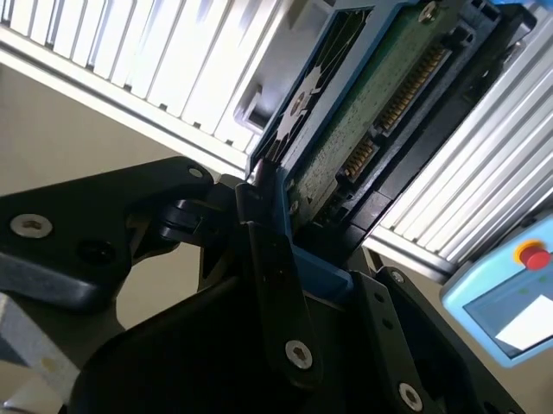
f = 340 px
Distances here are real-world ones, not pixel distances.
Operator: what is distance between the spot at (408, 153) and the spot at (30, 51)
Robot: 40.6 centimeters
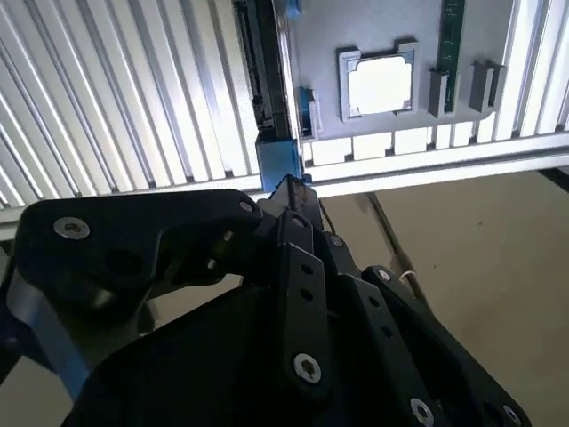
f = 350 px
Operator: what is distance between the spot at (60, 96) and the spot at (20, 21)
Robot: 6.2 centimeters
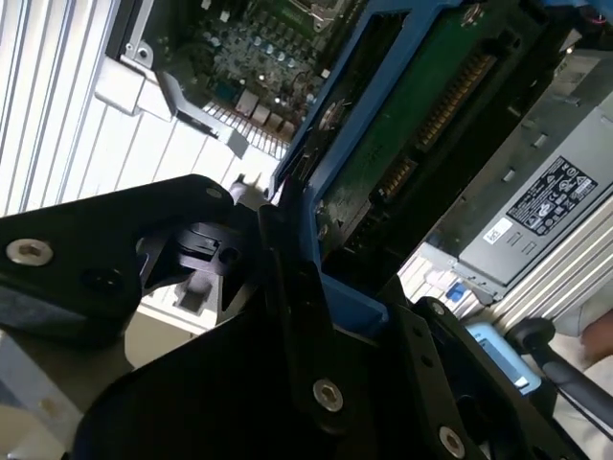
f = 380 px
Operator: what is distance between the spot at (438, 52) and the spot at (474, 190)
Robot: 31.2 centimeters
